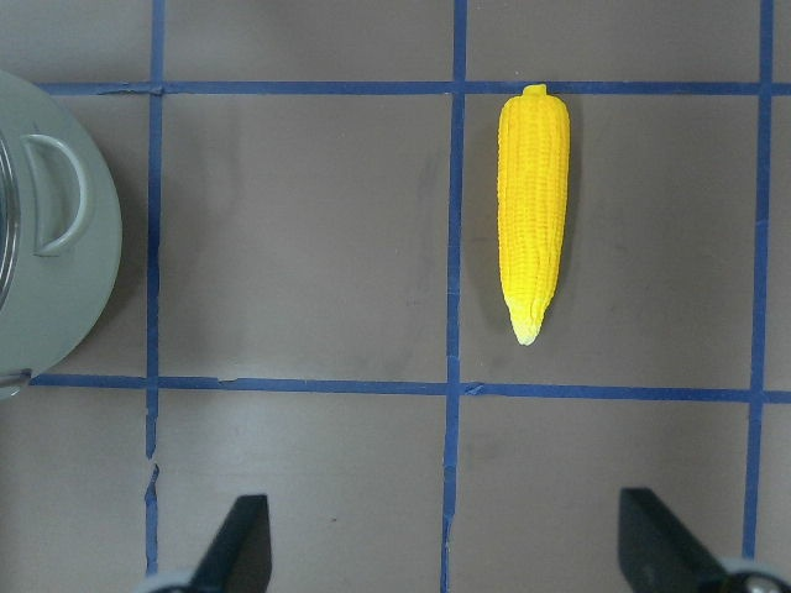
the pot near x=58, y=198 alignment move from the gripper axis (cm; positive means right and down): (-22.3, -9.9)
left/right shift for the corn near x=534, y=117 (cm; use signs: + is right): 8.1
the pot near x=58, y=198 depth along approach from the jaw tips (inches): 7.9
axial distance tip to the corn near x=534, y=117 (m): 0.261
